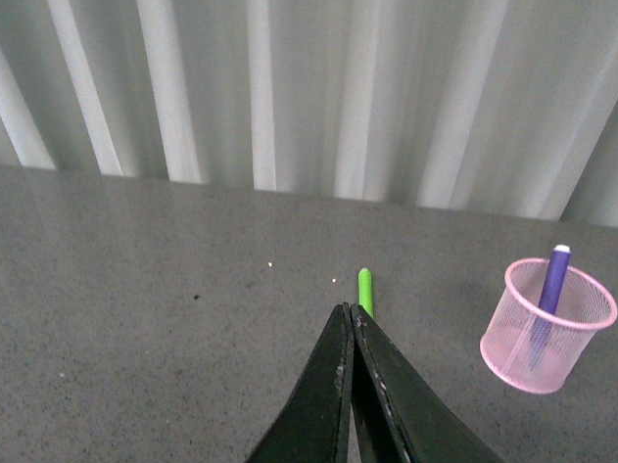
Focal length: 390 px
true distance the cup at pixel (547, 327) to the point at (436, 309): 13.9 centimetres
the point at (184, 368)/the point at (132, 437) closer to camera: the point at (132, 437)
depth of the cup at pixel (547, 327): 32.5 centimetres
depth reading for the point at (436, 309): 45.3 centimetres
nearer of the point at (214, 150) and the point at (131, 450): the point at (131, 450)
